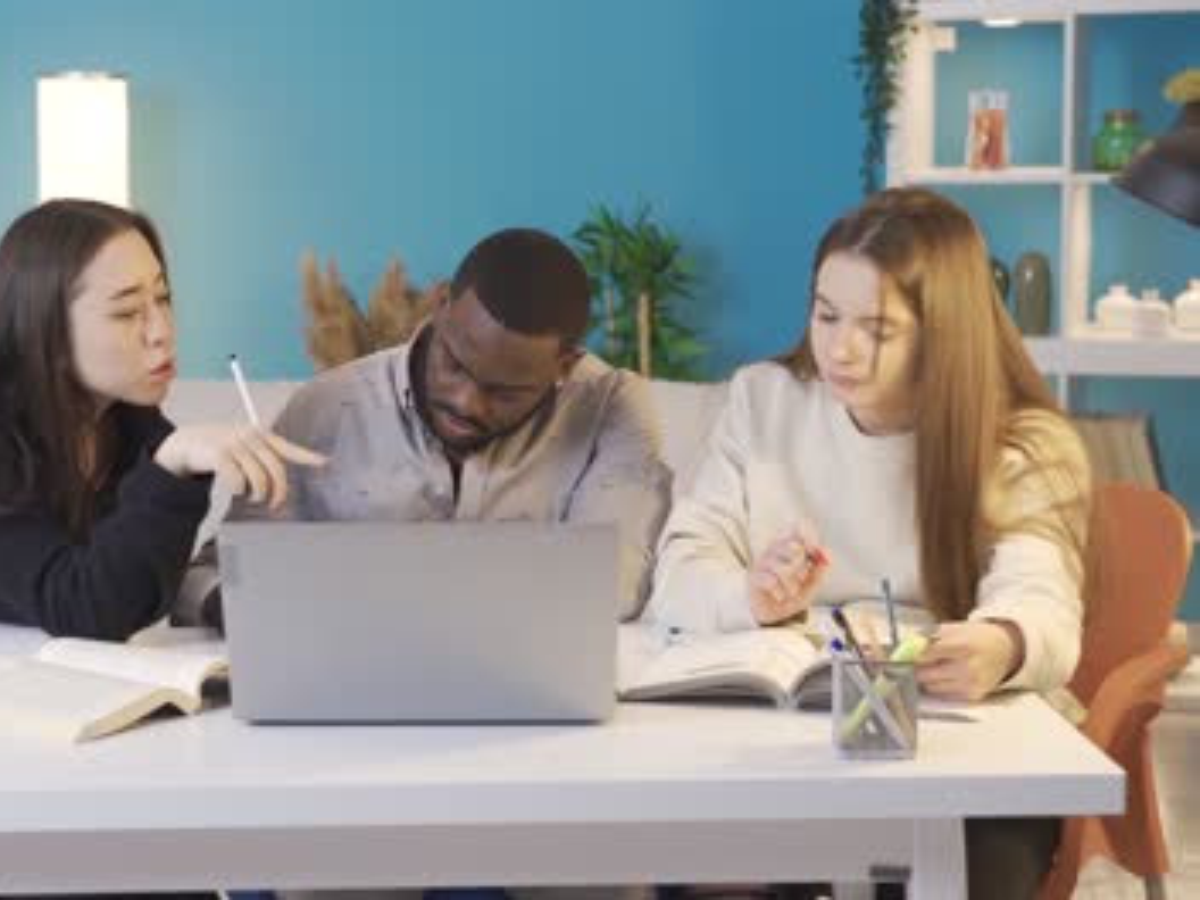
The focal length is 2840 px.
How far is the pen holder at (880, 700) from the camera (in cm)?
259.2
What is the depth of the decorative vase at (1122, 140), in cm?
605.5
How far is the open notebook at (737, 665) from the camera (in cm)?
281.8
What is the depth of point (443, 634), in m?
2.609
